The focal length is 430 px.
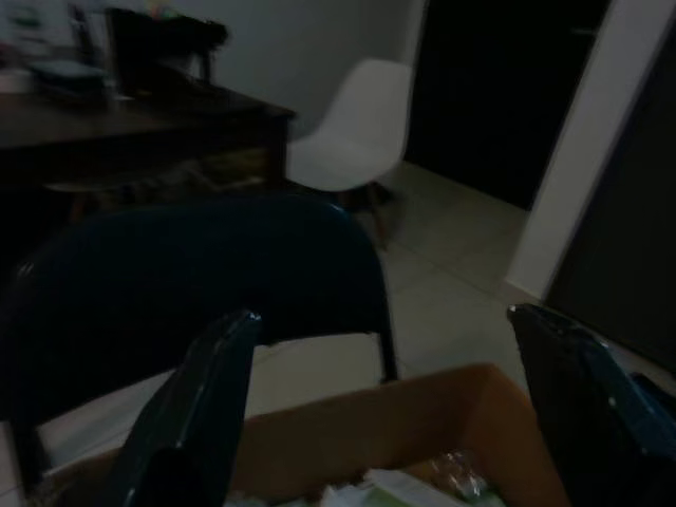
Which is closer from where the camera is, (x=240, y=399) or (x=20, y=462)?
(x=240, y=399)

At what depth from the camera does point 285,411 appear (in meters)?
0.428

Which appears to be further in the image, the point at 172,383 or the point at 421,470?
the point at 421,470

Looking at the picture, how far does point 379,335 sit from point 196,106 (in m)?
0.637

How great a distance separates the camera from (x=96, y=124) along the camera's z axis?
0.770 m

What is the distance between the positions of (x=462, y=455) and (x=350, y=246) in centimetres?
30.4

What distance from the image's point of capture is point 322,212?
52.1 centimetres

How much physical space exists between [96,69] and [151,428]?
1080mm

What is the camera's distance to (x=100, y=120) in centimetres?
78.5

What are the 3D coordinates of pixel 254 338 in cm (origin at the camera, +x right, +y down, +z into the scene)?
(-2.1, 2.0, 10.2)

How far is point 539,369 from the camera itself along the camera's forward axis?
0.092 m

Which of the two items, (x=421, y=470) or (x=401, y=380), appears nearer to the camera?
(x=401, y=380)

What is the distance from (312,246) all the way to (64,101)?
2.194ft

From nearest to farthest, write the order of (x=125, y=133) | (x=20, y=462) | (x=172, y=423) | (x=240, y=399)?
(x=172, y=423) → (x=240, y=399) → (x=20, y=462) → (x=125, y=133)

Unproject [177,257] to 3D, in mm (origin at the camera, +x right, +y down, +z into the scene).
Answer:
(-170, 5, 447)

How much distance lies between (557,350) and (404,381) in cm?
41.4

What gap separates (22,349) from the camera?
1.260 feet

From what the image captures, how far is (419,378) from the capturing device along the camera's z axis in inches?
19.07

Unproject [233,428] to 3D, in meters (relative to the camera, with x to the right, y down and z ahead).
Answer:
(-0.021, 0.035, 0.085)

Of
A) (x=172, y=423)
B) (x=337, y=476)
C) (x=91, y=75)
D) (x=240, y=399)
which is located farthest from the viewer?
(x=91, y=75)

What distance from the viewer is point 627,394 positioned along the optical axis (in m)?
0.070

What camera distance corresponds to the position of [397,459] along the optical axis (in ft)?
1.774
